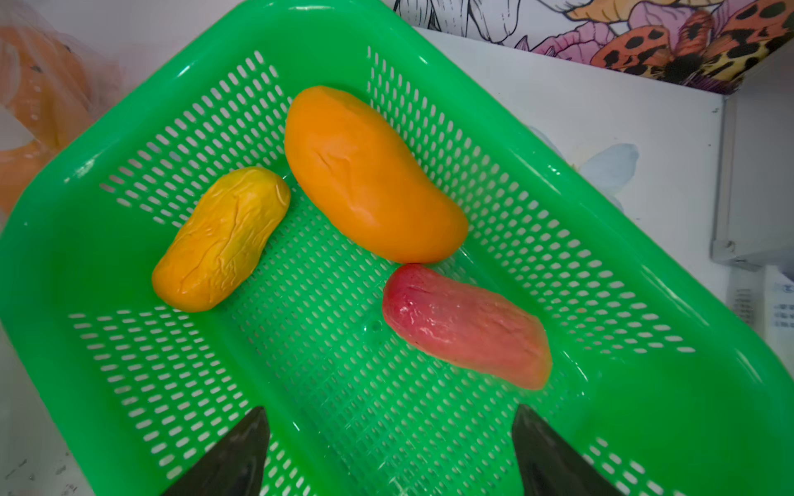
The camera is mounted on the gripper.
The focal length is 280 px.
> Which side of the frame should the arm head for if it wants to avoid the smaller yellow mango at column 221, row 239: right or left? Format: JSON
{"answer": "right"}
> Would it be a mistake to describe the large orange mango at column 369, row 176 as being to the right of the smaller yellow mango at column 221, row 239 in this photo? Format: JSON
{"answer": "no"}
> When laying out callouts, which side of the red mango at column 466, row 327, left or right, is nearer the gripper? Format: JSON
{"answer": "left"}
